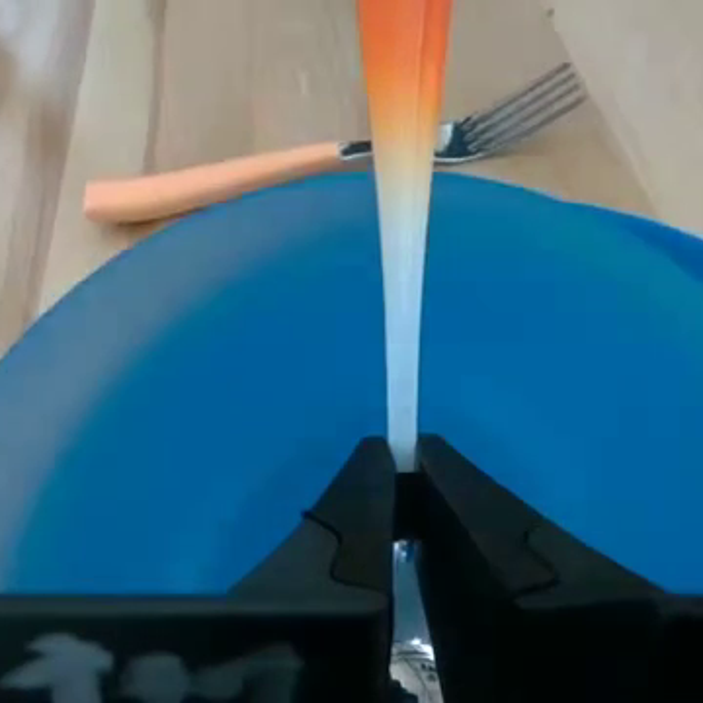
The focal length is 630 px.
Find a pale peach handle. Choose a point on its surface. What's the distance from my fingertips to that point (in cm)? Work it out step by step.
Where the fingertips would meet: at (401, 460), depth ≈ 10.9 cm
Pale peach handle: at (143, 198), depth ≈ 26.7 cm
Forward = object depth − fingertip depth = 26.7 − 10.9 = 15.8 cm
Right of the fingertips ≈ -9.4 cm
Down from the fingertips ≈ -8.4 cm
Straight-line distance = √(forward² + right² + down²) = √(15.8² + (-9.4)² + (-8.4)²) = 20.2 cm
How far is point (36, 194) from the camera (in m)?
0.294
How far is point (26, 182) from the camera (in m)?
0.300
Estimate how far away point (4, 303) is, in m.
0.260
